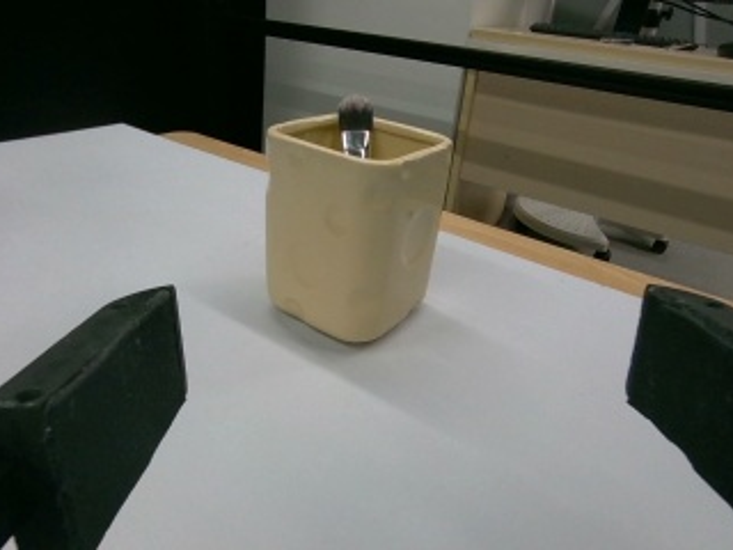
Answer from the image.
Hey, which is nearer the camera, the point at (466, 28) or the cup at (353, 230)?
the cup at (353, 230)
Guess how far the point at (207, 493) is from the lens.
19.2 cm
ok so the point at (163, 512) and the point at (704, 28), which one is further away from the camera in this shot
the point at (704, 28)
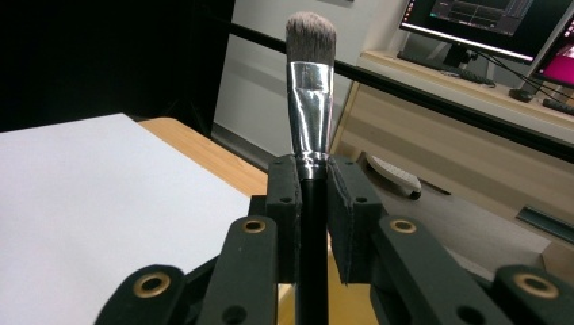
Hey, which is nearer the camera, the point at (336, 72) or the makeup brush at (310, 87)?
the makeup brush at (310, 87)
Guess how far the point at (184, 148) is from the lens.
50.6 cm
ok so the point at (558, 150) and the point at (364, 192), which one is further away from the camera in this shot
the point at (558, 150)
